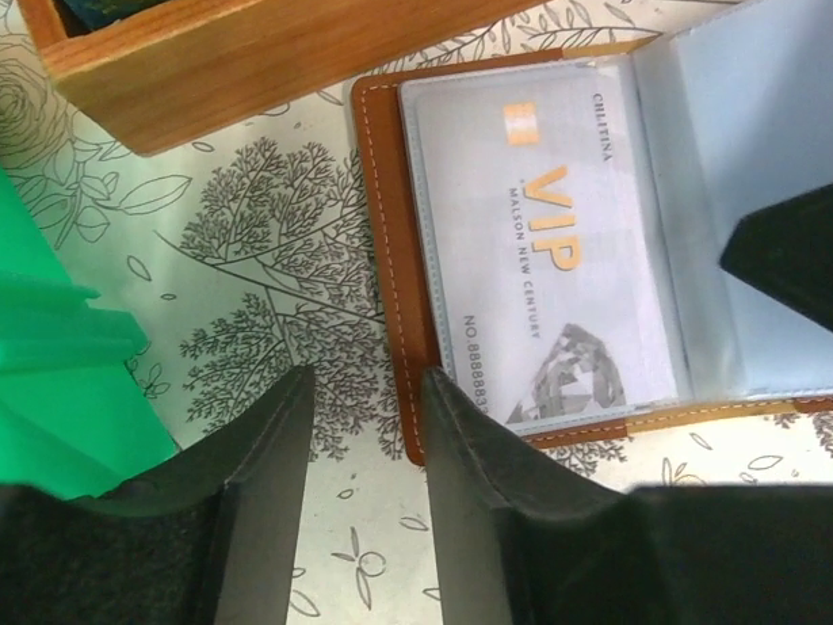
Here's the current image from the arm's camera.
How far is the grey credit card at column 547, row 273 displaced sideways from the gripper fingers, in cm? right: 4.8 centimetres
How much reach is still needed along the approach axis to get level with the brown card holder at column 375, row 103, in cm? 6.2 centimetres
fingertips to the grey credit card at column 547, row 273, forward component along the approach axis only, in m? 0.026 metres
